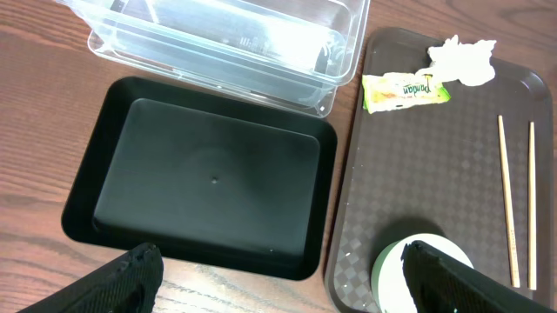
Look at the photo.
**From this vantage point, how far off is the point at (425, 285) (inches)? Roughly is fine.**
Approx. 3 in.

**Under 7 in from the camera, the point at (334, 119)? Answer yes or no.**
No.

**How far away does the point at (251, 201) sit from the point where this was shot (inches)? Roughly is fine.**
Approx. 14 in.

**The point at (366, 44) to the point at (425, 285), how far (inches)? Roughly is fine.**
Approx. 16 in.

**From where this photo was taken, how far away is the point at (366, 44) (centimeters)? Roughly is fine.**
Approx. 42 cm.

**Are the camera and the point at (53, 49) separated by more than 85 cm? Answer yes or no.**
No.

